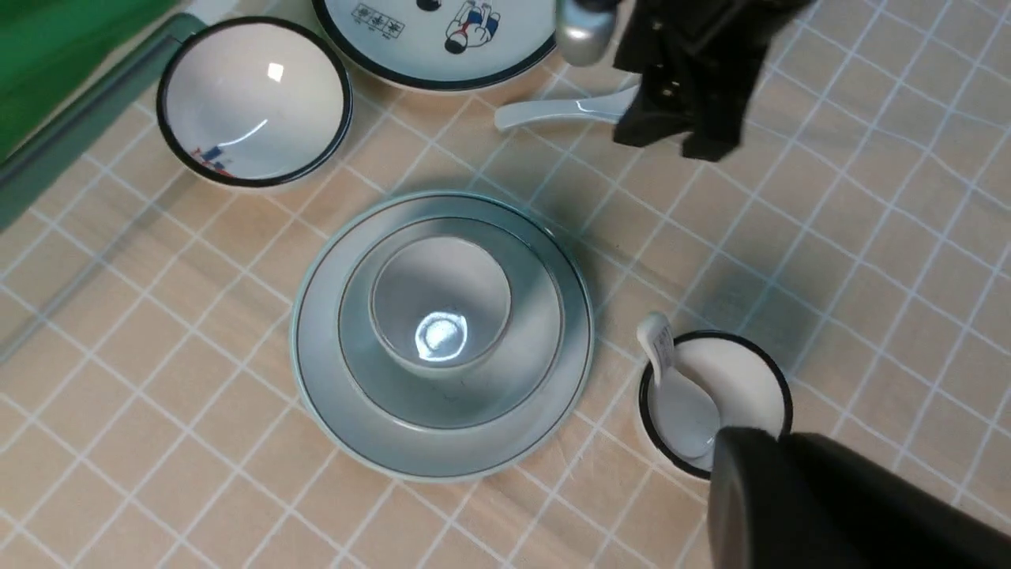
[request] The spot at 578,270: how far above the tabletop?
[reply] 18 millimetres
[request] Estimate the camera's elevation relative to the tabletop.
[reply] 433 millimetres
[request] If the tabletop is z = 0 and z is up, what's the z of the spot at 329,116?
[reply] 39 millimetres
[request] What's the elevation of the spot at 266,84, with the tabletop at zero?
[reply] 33 millimetres
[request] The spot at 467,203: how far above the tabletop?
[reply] 19 millimetres
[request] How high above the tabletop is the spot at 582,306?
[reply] 18 millimetres
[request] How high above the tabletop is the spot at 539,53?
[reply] 21 millimetres
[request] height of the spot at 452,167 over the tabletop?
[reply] 0 millimetres
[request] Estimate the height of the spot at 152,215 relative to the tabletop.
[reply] 0 millimetres
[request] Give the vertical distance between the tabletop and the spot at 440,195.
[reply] 20 millimetres
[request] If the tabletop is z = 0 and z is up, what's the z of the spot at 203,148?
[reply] 42 millimetres
